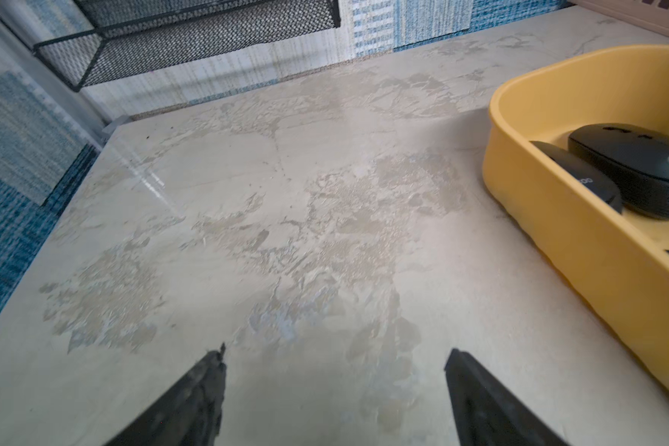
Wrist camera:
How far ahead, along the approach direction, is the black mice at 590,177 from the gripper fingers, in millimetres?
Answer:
99 millimetres.
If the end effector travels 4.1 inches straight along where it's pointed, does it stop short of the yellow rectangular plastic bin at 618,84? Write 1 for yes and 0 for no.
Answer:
1
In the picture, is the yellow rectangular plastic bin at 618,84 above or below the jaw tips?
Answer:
Above.
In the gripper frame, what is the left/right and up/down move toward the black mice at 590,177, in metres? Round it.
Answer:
Right 0.17 metres, up 0.04 metres.
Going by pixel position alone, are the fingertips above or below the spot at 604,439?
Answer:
Above.
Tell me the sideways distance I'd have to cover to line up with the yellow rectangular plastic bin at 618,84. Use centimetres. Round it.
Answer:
Right 23 centimetres.
